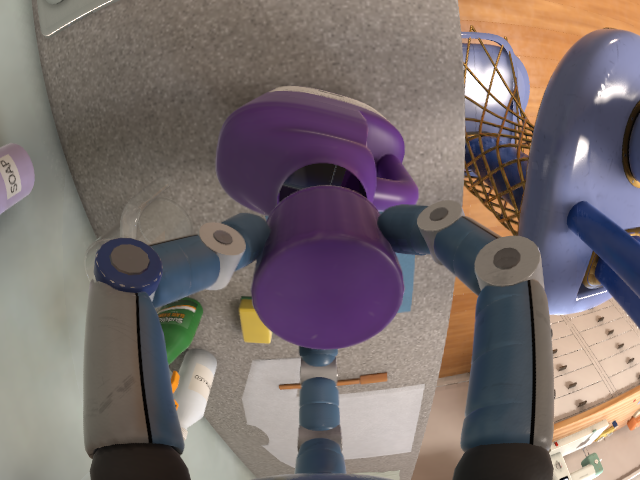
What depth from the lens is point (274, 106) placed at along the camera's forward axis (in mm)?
209

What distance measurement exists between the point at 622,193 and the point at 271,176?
1.769 feet

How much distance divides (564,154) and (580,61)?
136 millimetres

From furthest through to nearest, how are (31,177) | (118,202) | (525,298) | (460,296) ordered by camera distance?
(460,296)
(118,202)
(31,177)
(525,298)

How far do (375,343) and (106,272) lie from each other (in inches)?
23.55

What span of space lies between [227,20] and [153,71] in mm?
121

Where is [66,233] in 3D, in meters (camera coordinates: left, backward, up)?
(0.403, -0.413, 0.010)

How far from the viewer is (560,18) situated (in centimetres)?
95.5

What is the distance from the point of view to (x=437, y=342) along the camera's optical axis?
0.612 meters

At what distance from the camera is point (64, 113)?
0.376 meters

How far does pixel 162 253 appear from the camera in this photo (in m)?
0.080

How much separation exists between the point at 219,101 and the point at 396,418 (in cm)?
82.7

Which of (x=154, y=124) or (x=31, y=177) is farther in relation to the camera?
(x=154, y=124)

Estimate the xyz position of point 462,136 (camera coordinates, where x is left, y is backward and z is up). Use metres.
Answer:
(-0.196, -0.407, 0.142)

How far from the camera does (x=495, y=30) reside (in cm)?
103.2

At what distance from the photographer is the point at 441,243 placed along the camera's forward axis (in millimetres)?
94

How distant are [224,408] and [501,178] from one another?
935mm

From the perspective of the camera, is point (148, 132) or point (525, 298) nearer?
point (525, 298)

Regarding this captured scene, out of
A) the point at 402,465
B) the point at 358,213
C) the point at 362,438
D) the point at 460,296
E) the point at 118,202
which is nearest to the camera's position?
the point at 358,213

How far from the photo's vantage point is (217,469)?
30.08 inches

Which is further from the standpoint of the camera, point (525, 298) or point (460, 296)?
point (460, 296)

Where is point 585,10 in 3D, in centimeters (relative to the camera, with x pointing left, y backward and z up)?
(-125.4, -90.6, 108.4)

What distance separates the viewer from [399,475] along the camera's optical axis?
1034mm
